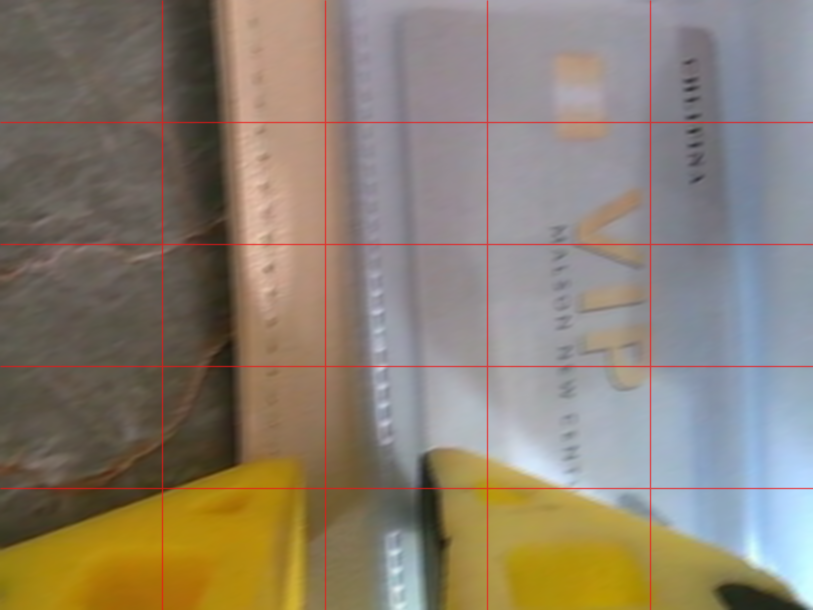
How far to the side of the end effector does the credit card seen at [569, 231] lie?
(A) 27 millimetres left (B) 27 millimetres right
(B) 27 millimetres right
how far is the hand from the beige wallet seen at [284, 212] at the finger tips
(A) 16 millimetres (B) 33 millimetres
(B) 33 millimetres
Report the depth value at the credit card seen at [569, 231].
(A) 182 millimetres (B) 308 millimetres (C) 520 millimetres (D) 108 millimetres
(D) 108 millimetres
